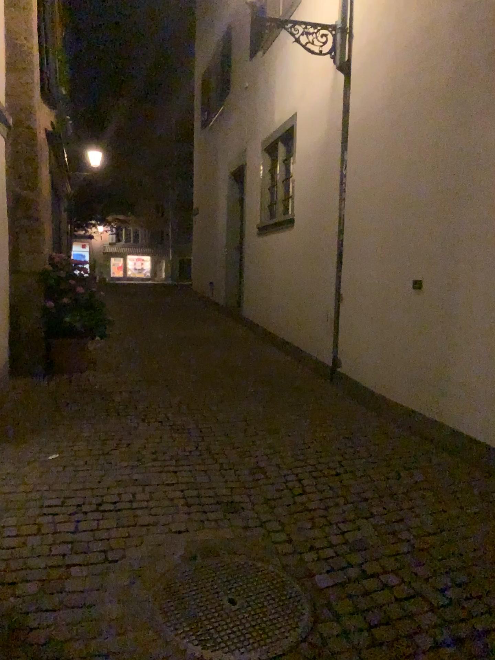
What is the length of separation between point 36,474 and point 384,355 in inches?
117

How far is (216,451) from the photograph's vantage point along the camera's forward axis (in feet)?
13.7

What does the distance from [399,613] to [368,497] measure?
1046 millimetres

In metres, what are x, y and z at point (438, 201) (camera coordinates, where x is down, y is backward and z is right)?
(-0.93, -4.22, 1.47)

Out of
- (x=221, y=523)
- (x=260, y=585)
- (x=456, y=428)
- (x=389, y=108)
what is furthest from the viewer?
(x=389, y=108)

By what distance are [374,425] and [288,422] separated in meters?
0.72

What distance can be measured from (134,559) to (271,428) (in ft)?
6.92

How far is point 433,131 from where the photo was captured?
4.25 m

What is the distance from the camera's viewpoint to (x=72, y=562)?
2.65 m

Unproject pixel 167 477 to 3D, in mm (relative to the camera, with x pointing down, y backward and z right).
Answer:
(1028, -3662, -526)

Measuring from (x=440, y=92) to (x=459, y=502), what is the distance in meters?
2.96

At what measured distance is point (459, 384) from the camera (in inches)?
157

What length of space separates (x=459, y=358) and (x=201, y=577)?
7.95ft

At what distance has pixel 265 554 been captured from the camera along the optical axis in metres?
2.84

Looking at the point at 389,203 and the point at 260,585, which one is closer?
the point at 260,585

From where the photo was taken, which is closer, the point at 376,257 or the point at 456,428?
the point at 456,428

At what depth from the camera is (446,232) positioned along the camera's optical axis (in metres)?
4.11

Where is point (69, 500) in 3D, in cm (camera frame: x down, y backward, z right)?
(105, -325, -104)

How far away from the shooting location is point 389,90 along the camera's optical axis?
4660 mm

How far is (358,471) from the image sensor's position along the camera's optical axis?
12.3 feet

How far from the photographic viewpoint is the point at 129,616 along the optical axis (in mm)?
2324

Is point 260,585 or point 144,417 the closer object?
point 260,585

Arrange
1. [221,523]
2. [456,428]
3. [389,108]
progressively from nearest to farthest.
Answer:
[221,523] < [456,428] < [389,108]
